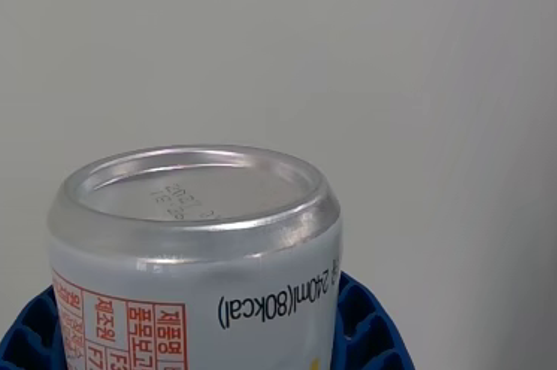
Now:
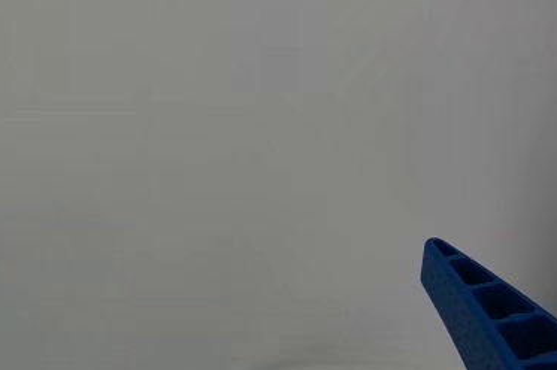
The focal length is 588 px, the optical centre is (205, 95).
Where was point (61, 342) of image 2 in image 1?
out of view
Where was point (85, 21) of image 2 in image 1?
out of view
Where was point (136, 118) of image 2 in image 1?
out of view
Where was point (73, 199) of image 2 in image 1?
out of view
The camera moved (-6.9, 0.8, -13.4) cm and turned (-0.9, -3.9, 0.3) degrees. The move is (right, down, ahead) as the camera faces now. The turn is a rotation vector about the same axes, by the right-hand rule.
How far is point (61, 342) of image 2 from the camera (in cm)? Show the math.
Same point in image 1: out of view, so can't triangulate
Depth ~ 29.5 cm
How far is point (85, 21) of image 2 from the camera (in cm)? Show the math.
Same point in image 1: out of view, so can't triangulate
Depth ~ 29.3 cm
